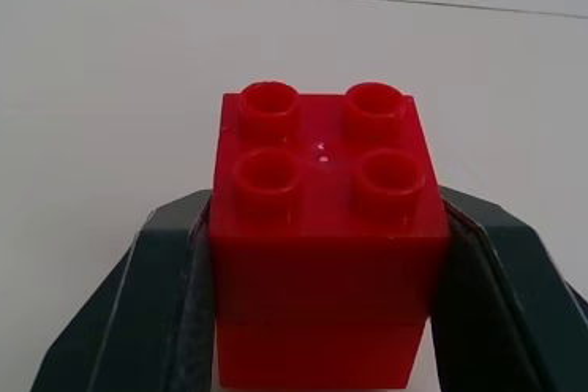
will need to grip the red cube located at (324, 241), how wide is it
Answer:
approximately 29 mm
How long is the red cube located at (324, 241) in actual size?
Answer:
approximately 46 mm
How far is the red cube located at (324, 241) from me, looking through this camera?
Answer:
approximately 76 mm
